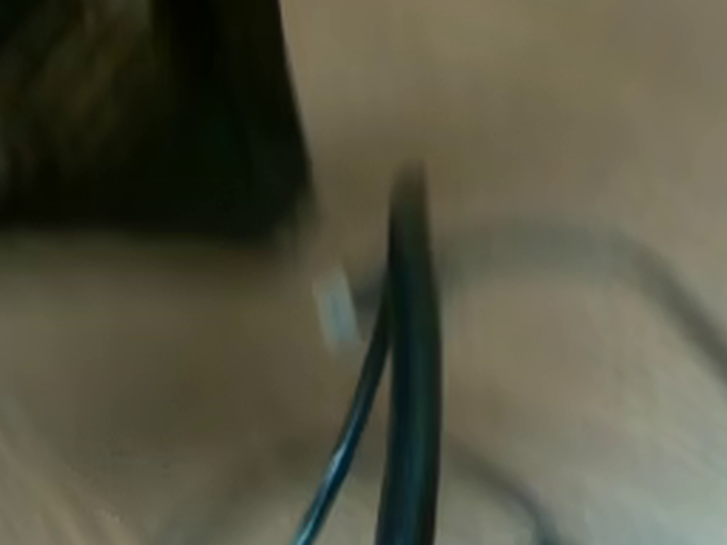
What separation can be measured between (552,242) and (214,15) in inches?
7.82

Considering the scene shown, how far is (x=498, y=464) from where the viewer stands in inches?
10.19

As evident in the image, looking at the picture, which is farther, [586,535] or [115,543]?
[115,543]

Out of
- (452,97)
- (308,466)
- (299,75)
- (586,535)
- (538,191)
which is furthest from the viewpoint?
(299,75)

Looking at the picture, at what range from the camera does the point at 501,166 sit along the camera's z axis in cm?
30.8

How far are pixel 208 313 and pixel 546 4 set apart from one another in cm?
16.5

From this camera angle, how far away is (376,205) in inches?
12.40

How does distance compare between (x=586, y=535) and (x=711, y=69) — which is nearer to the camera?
(x=586, y=535)

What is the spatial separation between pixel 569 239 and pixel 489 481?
8.0 cm

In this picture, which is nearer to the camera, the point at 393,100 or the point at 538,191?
the point at 538,191

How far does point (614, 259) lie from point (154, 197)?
194 mm

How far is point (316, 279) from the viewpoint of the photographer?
1.011 feet

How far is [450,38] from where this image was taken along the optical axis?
34.2 cm

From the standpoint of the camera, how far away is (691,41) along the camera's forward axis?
0.309 meters

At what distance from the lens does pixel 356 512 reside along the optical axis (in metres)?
0.266

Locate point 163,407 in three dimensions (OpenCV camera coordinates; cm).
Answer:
(-6.5, 4.4, 30.3)

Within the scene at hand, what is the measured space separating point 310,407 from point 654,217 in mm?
121

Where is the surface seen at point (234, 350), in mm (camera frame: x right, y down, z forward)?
(-42, 26, 305)

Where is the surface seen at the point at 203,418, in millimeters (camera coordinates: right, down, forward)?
(-51, 47, 296)

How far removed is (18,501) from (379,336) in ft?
0.429

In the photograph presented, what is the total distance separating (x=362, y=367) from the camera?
288 millimetres

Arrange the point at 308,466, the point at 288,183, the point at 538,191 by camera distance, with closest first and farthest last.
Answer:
the point at 288,183, the point at 308,466, the point at 538,191

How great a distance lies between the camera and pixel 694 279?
0.268 meters
